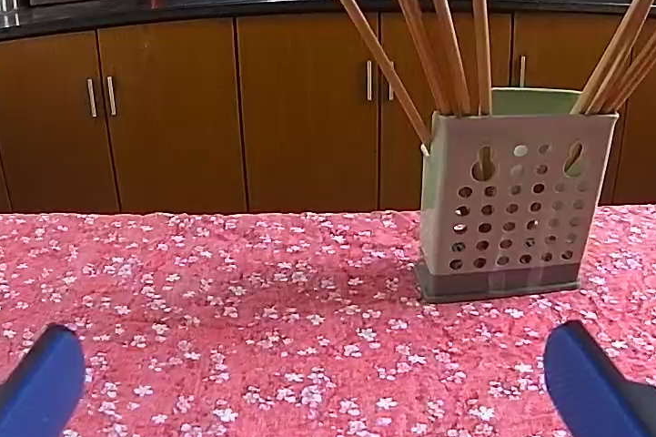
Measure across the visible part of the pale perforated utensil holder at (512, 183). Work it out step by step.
Physical size: about 16.0 cm
Edges: (507, 295), (524, 88)
Apparent size = sqrt((524 - 507)^2 + (295 - 88)^2) = 208 px
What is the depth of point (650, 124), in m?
1.627
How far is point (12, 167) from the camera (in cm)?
157.2
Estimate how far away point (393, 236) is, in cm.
50.7
